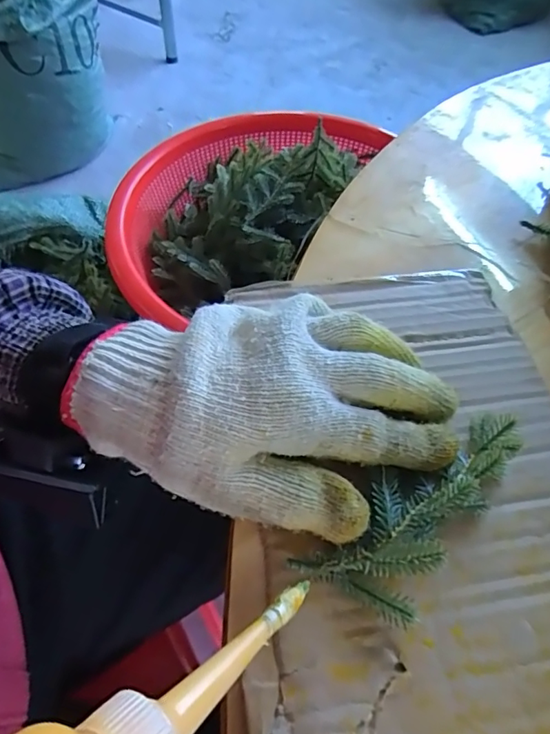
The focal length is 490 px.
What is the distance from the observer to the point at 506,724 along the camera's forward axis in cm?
19.9

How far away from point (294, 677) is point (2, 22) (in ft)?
4.41

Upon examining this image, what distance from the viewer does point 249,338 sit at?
0.766 ft

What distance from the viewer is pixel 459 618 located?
218 mm

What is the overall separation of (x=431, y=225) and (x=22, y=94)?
4.116ft

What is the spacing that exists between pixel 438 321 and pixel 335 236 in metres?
0.10

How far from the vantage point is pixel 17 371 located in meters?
0.24

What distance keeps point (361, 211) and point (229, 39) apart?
2.02m

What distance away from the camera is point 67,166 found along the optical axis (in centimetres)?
141.7

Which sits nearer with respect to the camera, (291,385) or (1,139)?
(291,385)

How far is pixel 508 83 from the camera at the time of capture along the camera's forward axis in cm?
48.0

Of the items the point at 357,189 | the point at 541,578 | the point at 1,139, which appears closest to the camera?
the point at 541,578

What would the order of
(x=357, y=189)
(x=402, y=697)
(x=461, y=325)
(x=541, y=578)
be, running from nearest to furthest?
(x=402, y=697) → (x=541, y=578) → (x=461, y=325) → (x=357, y=189)

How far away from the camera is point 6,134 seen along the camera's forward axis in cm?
129.6

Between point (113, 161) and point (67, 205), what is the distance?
0.98 meters

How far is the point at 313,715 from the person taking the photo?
0.20 metres

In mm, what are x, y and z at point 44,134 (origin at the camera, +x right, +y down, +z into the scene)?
(-616, -627, 1256)

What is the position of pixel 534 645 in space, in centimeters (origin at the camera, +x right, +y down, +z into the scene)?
(10.6, 11.2, 21.5)

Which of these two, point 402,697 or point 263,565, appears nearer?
point 402,697

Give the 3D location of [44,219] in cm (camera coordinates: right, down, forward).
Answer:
(-31.9, -20.8, 66.2)

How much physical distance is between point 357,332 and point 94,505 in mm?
151

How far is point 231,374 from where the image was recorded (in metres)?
0.22

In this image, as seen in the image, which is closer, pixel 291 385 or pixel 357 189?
pixel 291 385
